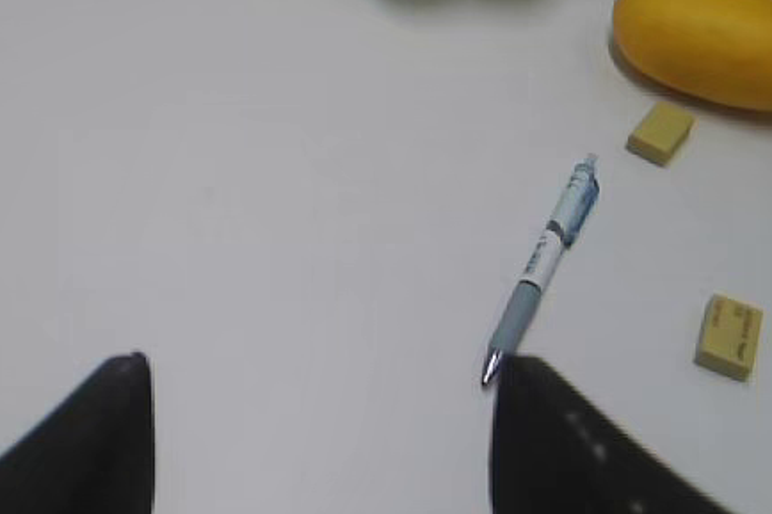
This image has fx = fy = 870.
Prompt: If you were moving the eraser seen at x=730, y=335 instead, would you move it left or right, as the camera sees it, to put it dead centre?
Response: Left

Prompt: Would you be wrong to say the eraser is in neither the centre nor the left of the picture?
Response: No

